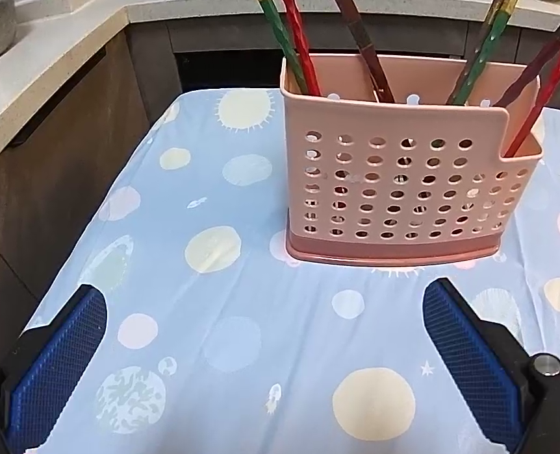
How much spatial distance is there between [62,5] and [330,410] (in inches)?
33.83

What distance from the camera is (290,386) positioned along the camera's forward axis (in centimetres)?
24.9

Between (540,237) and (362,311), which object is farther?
(540,237)

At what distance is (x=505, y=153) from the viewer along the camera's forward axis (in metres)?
0.265

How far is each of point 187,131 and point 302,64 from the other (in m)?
0.222

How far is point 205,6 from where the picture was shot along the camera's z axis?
2.124 ft

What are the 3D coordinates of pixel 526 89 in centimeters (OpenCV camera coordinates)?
(18.3, -9.3, 24.0)

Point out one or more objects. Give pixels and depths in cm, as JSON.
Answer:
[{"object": "pink perforated utensil basket", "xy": [404, 176], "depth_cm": 24.6}, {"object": "spotted blue tablecloth", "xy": [235, 344], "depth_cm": 27.0}]

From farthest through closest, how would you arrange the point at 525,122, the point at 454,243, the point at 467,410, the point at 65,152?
1. the point at 65,152
2. the point at 454,243
3. the point at 525,122
4. the point at 467,410

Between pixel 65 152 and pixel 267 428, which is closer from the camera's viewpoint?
pixel 267 428

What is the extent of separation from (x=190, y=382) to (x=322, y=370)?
88 mm

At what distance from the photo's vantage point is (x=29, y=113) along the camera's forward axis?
45.6 cm

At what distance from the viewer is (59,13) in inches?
26.11

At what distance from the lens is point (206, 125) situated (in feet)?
1.434

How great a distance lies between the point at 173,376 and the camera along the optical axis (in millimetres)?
254

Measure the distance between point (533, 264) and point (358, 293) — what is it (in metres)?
0.158

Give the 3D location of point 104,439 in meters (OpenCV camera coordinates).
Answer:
(-0.112, 0.146, 0.221)

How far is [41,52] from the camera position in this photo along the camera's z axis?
1.730 ft
